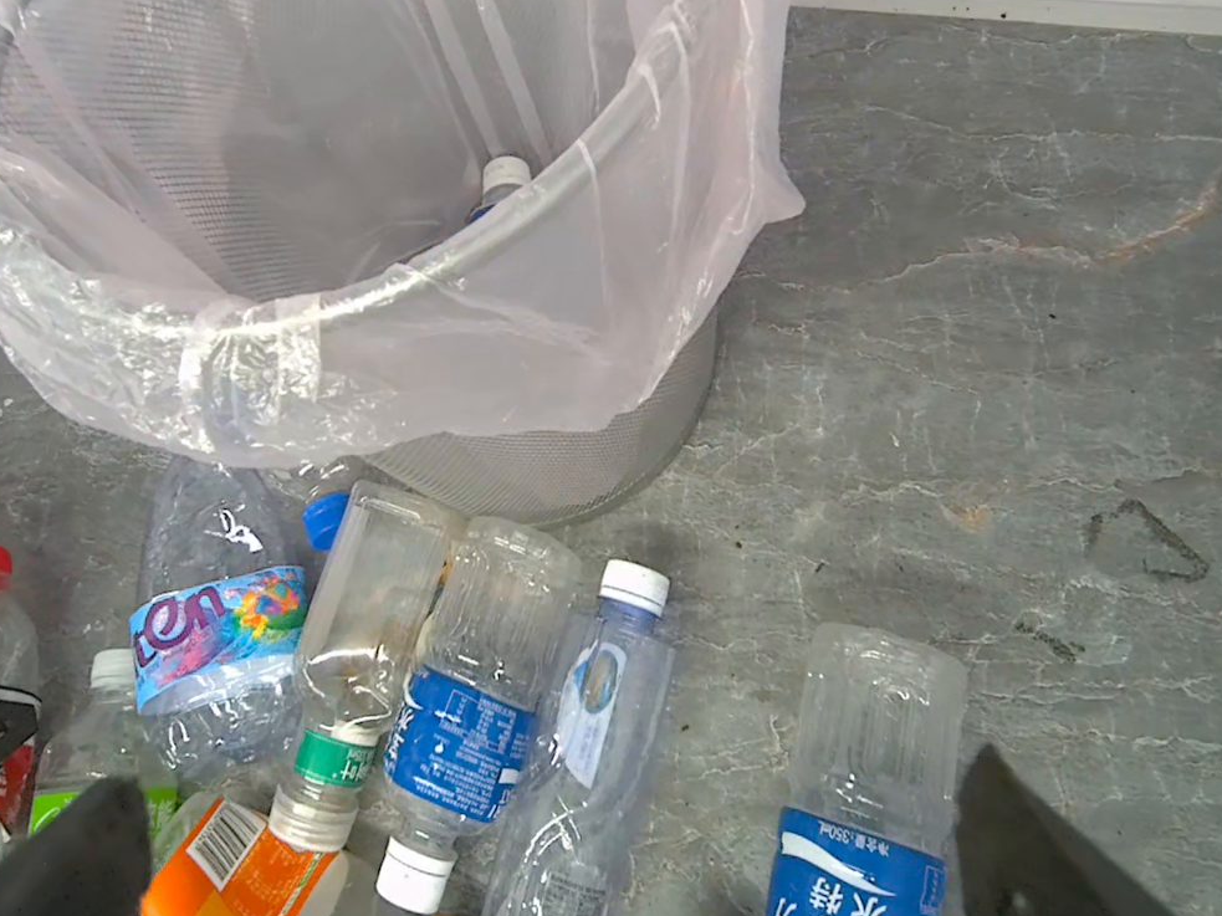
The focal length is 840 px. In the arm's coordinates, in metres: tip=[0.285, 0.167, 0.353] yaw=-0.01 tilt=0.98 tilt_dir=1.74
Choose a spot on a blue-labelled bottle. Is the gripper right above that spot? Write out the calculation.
Blue-labelled bottle: pixel (867, 823)
Spot straight below the gripper: (732, 825)
Error right in the picture: about 0.056 m
Error up in the picture: about 0.001 m
Picture right, in the arm's axes = (cos(yaw), sin(yaw)) = (cos(-0.01), sin(-0.01)) = (1.000, -0.010)
Picture up, in the arm's axes = (-sin(yaw), cos(yaw)) = (0.010, 1.000)
Move = error right * picture right + error up * picture up = 0.056 * (1.000, -0.010) + 0.001 * (0.010, 1.000) = (0.056, 0.000) m
New position = tip + move = (0.285, 0.167) + (0.056, 0.000) = (0.341, 0.167) m
Distance to move = sqrt(0.056^2 + 0.000^2) = 0.056 m
Lined up (within 0.02 m)? 0.056 >= 0.02, so no
